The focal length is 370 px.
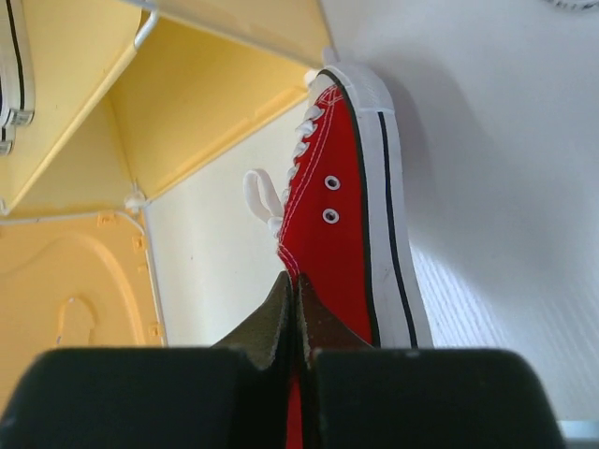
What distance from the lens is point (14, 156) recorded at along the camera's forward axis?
1.141 ft

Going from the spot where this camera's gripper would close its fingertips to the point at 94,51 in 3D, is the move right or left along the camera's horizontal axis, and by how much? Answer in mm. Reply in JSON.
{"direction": "left", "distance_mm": 120}

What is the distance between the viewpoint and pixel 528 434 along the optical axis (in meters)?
0.030

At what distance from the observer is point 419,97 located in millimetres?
254

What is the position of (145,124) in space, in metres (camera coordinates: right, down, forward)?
(-0.202, -0.133, 0.483)

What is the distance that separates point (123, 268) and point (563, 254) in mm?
476

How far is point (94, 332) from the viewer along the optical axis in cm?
45.4

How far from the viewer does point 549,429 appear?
3.0cm

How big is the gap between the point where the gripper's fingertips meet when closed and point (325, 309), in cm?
4.9

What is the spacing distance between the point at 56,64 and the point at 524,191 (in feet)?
1.070

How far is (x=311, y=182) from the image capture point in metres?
0.176

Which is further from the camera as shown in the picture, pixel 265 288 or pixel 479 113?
pixel 265 288

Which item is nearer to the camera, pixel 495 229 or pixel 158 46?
pixel 495 229

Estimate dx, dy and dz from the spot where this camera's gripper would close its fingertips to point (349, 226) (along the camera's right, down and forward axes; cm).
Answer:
(2.6, -2.0, 2.2)

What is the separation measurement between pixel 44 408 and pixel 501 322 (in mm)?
259

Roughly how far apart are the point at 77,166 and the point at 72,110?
9.31 inches

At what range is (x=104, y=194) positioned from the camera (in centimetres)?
47.5

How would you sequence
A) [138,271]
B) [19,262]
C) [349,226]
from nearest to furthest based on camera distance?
1. [349,226]
2. [19,262]
3. [138,271]

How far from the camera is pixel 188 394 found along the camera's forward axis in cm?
3.2

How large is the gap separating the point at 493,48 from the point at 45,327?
1.662ft

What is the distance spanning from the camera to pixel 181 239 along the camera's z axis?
0.464 m

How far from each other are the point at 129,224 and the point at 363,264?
419 mm

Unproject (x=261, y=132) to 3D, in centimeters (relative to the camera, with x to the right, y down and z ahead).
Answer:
(-3.5, -9.0, 35.5)

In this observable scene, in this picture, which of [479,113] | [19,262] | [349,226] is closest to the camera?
[349,226]

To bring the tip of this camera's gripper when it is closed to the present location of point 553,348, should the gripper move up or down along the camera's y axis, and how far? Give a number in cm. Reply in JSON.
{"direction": "down", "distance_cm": 5.3}

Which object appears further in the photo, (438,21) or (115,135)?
(115,135)

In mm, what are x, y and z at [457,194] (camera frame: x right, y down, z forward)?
(107, -21, 245)
